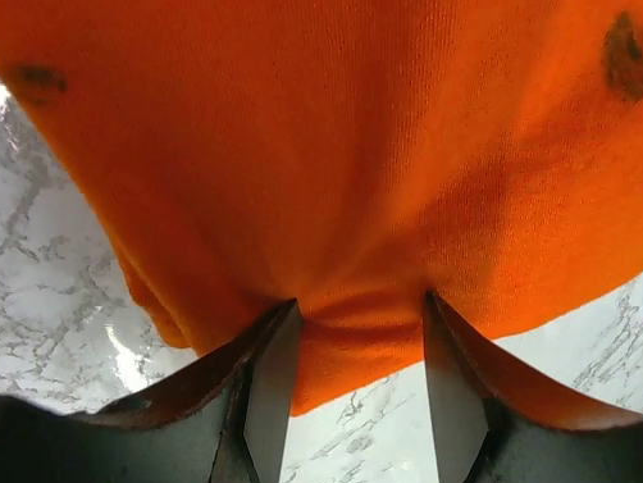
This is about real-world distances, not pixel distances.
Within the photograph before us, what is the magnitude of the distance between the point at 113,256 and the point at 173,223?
0.093ft

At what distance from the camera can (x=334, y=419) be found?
0.204 metres

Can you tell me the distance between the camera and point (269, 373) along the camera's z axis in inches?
4.21

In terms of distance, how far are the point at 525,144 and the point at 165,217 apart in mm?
85

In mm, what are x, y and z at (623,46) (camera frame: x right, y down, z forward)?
(71, -46, 113)

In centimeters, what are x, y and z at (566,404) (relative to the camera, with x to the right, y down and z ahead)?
(3.5, 2.3, 6.9)

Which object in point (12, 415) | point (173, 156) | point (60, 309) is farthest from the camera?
point (60, 309)

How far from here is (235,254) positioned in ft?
0.381

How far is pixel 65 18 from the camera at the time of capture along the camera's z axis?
0.080 m

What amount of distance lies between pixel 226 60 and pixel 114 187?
0.032 m

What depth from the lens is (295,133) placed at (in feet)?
0.335

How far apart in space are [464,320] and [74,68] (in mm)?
93

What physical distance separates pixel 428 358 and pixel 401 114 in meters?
0.064

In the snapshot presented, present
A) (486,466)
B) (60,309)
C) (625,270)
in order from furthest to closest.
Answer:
(625,270) → (60,309) → (486,466)

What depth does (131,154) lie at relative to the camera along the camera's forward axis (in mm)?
96

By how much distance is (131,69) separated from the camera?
0.287 feet

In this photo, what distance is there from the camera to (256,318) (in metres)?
0.128

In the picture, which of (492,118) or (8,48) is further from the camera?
(492,118)

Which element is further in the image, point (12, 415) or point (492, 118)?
point (492, 118)

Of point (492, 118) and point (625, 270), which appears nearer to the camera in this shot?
point (492, 118)

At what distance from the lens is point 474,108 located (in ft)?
0.358

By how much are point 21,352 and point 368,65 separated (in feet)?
0.365

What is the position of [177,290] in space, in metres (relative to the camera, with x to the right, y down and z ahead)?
(-0.032, 0.011, 0.115)
